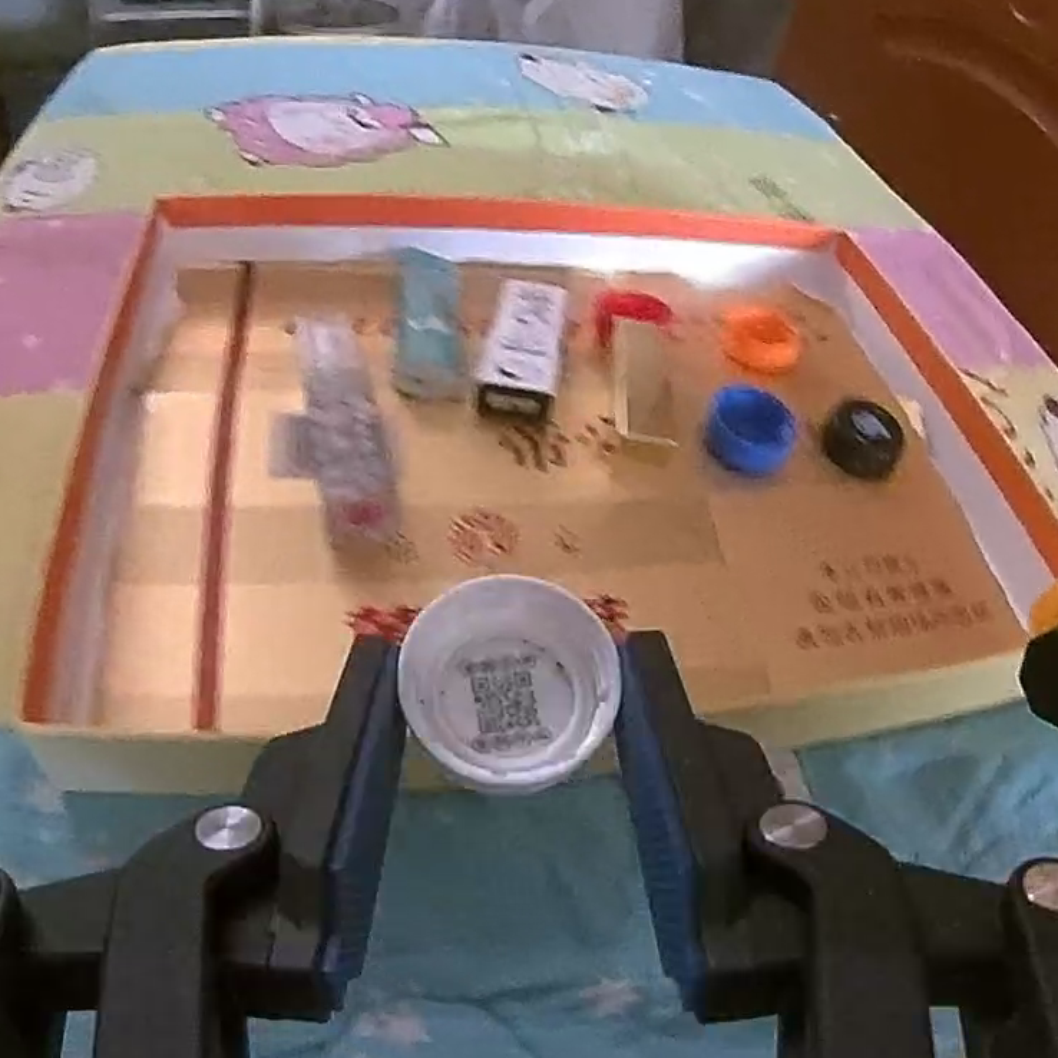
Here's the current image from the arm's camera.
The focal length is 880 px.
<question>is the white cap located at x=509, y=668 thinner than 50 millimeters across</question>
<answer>Yes</answer>
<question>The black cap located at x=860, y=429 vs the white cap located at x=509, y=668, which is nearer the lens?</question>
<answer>The white cap</answer>
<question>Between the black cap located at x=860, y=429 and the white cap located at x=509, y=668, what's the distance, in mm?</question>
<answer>Roughly 214 millimeters</answer>
